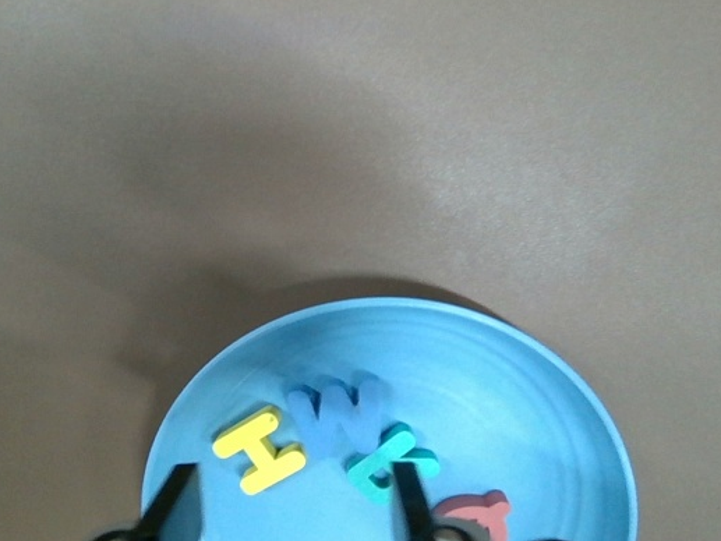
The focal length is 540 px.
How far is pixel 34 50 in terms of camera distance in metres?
0.198

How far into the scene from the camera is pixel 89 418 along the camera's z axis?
0.749 ft

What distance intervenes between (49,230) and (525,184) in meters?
0.190

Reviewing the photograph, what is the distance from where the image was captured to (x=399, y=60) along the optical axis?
201mm

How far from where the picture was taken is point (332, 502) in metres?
0.233

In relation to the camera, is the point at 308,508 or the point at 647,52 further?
the point at 308,508

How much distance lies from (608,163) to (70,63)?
0.207 metres

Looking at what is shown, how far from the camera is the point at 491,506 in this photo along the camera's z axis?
226 millimetres

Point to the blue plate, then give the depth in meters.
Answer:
(539, 412), 0.221 meters

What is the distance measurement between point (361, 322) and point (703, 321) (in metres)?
0.138

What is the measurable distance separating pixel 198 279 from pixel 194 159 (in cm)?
4.8

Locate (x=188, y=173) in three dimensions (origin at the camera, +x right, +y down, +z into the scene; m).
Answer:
(-0.067, -0.038, 0.208)

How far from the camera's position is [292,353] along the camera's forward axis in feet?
0.703

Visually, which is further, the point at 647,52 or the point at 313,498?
the point at 313,498

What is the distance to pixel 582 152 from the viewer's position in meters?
0.209

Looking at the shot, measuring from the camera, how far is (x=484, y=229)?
0.702 ft

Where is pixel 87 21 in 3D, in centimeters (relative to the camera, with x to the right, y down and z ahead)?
(-10.2, -9.3, 19.6)
